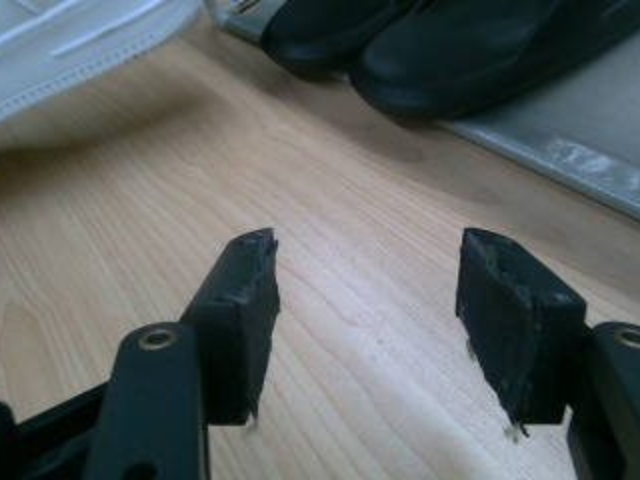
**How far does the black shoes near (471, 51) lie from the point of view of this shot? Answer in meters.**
Around 0.228 m.

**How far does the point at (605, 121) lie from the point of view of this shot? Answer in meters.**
Around 0.221 m.

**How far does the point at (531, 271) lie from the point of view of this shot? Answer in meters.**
Around 0.080 m.

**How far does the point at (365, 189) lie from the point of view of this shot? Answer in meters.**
Around 0.237 m.

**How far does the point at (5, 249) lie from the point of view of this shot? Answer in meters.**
Around 0.274 m.

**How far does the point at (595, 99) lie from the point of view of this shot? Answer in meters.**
Around 0.232 m.

